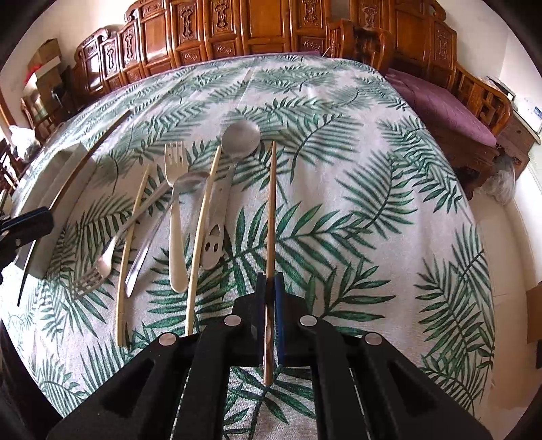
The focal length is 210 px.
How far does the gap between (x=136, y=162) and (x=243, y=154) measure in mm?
150

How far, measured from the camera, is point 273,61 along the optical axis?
1.311 ft

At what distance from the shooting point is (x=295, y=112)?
246 millimetres

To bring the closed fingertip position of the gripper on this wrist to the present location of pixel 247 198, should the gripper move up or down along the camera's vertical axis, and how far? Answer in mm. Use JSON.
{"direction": "up", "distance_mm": 62}

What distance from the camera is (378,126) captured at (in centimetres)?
22.7

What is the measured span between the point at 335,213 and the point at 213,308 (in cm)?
11.6

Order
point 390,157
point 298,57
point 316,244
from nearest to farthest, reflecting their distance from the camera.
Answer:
point 316,244 < point 390,157 < point 298,57

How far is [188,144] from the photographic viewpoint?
227mm

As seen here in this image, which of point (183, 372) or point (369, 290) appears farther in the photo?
point (369, 290)

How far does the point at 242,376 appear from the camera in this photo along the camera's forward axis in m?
0.106

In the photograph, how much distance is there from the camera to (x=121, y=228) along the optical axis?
0.164 m

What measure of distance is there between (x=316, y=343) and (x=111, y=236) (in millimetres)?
206

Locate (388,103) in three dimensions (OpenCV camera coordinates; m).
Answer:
(0.204, -0.215, 0.269)

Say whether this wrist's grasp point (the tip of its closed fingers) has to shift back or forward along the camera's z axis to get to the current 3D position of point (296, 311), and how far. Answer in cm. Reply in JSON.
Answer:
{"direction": "back", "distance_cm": 4.0}

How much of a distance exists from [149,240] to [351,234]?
0.550 ft

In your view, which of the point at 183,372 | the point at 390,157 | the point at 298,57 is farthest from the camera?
the point at 298,57

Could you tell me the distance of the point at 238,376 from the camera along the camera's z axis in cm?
10.7

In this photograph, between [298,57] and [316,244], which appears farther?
[298,57]

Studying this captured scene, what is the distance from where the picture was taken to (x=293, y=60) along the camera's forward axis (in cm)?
39.5

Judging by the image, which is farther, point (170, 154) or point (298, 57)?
point (298, 57)

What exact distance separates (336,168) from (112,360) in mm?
266

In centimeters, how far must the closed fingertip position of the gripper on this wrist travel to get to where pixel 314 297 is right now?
3.0

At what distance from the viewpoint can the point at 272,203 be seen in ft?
0.502

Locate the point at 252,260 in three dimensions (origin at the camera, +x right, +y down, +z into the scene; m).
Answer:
(-0.012, 0.022, 0.148)

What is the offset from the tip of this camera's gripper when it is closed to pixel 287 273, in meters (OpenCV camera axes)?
(0.011, -0.006, 0.011)

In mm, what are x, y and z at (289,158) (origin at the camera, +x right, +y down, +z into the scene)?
(20, -70, 199)

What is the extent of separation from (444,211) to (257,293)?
0.197m
